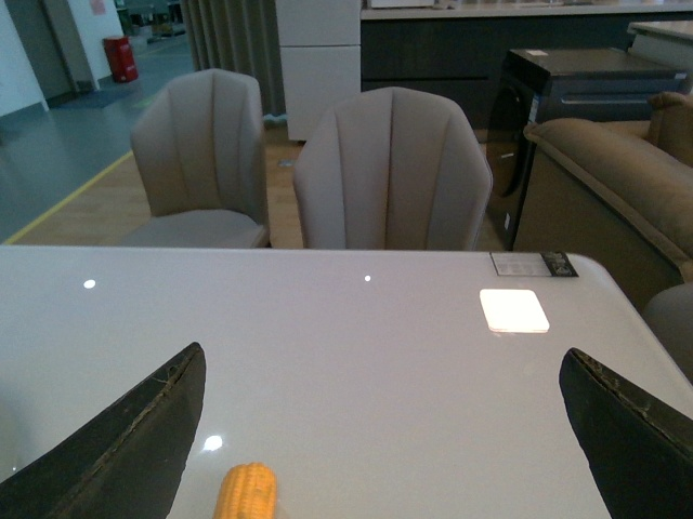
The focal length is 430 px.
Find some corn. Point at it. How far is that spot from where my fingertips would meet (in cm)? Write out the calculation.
Where the fingertips would meet: at (380, 361), depth ≈ 10.0 cm
Corn: at (249, 487), depth ≈ 36.1 cm
Forward = object depth − fingertip depth = 36.1 − 10.0 = 26.1 cm
Right of the fingertips ≈ -9.0 cm
Down from the fingertips ≈ 16.5 cm
Total distance = √(forward² + right² + down²) = √(26.1² + (-9.0)² + 16.5²) = 32.2 cm
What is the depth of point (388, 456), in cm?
45.6
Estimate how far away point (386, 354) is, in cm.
58.8
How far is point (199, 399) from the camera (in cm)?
9.6
